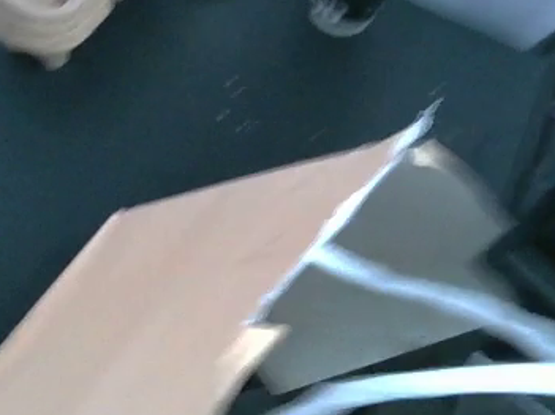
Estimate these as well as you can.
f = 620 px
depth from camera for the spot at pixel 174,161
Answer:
About 52.0 centimetres.
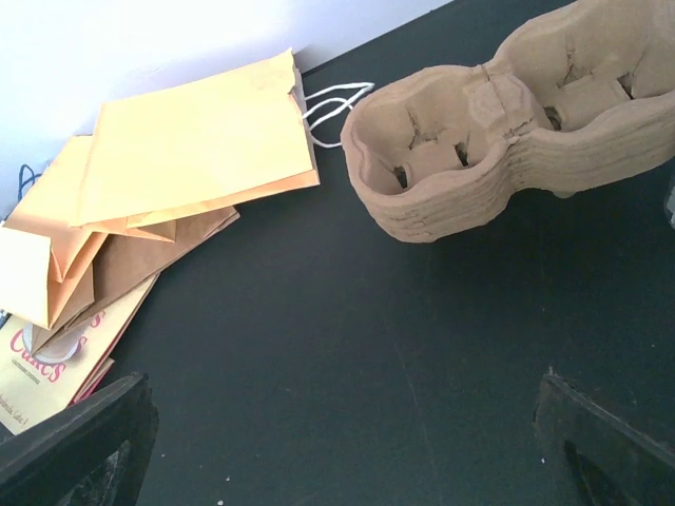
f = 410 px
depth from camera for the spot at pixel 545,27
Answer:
About 26.6 centimetres.
